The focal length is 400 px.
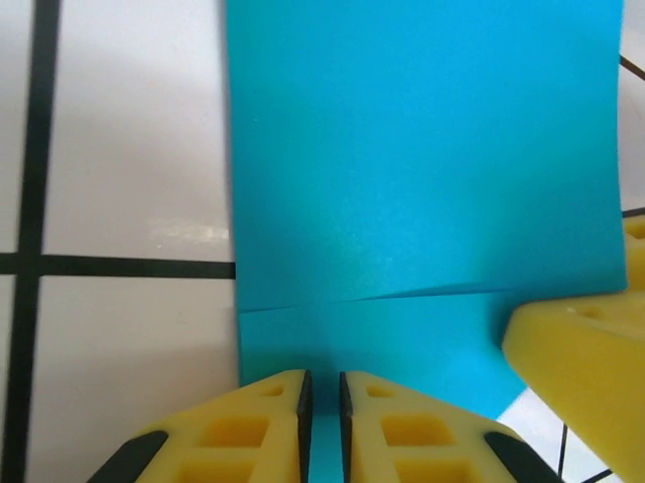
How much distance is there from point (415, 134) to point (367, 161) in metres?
0.02

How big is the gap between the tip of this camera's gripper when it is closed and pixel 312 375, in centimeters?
0.9

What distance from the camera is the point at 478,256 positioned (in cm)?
12.8

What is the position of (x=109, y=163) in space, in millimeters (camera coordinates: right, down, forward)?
(-41, -16, 76)

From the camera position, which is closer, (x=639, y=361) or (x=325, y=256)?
(x=639, y=361)

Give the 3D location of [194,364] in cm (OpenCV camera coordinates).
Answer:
(-2.8, 2.7, 8.8)

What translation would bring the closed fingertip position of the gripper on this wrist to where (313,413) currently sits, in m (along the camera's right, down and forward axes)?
(-0.003, 0.009, 0.009)

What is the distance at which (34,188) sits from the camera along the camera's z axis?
0.07 metres

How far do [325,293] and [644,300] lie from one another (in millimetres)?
70

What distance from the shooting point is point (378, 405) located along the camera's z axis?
7.2cm

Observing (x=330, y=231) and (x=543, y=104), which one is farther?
(x=543, y=104)

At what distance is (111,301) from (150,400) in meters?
0.02

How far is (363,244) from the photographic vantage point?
0.359 ft

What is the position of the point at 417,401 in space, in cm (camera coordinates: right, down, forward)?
(1.8, 2.9, 7.4)

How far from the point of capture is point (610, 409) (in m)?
0.07

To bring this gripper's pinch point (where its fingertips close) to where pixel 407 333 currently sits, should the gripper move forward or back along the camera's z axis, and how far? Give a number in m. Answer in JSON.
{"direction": "forward", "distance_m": 0.023}

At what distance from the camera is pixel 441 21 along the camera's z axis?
115mm

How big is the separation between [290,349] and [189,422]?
0.04m

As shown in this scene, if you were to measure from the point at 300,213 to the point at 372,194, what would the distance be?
22 millimetres

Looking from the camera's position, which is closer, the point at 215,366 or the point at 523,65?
the point at 215,366

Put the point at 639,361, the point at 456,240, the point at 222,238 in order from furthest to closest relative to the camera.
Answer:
1. the point at 456,240
2. the point at 222,238
3. the point at 639,361

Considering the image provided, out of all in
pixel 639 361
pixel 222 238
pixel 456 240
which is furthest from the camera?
pixel 456 240

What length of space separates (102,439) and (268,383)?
3.5 cm

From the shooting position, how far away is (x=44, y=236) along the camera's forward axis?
0.07m

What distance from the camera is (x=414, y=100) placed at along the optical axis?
0.375 ft

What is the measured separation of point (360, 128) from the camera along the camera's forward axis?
107mm

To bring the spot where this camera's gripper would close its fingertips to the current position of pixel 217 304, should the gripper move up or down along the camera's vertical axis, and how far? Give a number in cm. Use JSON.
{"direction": "up", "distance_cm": 2.0}
